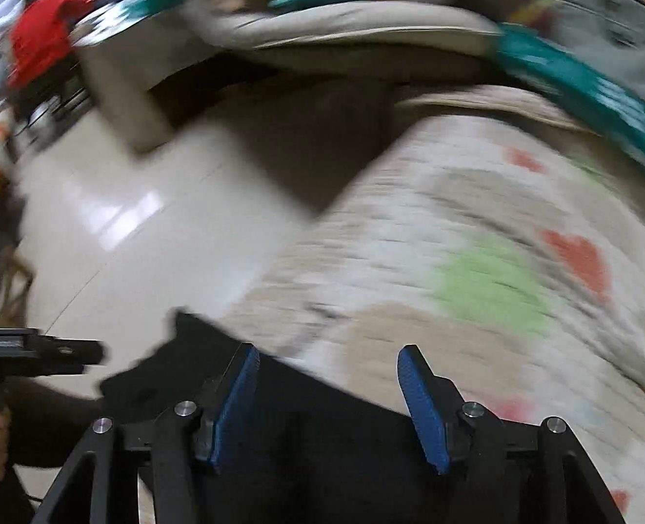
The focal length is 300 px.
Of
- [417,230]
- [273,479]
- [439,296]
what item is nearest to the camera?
[273,479]

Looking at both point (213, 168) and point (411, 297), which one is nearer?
point (411, 297)

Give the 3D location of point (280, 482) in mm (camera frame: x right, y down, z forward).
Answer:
(-24, 125, 136)

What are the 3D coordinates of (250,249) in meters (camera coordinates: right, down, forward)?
(-0.158, -0.028, 0.646)

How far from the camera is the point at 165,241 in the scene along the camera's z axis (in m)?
0.663

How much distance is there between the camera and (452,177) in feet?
0.849

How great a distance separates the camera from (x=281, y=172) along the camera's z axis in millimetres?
762

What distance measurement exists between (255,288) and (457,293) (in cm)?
16.8

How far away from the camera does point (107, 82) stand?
64.4 cm

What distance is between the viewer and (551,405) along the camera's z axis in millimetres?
156

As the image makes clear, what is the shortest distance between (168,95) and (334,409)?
3.453 ft

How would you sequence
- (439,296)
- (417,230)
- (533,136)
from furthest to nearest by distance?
1. (533,136)
2. (417,230)
3. (439,296)

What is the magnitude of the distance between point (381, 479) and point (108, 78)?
1.103 m

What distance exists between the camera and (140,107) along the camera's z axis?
0.745 meters

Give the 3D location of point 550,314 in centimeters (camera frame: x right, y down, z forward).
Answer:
(18.2, 4.1, 18.7)

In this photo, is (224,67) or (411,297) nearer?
(411,297)

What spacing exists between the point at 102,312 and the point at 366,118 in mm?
937

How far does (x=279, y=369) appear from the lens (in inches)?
7.18

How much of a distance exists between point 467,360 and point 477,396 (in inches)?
1.03

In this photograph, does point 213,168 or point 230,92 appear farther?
point 230,92

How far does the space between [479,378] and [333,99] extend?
1.015m

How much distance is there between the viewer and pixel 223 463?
6.3 centimetres

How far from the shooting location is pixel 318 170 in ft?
2.504
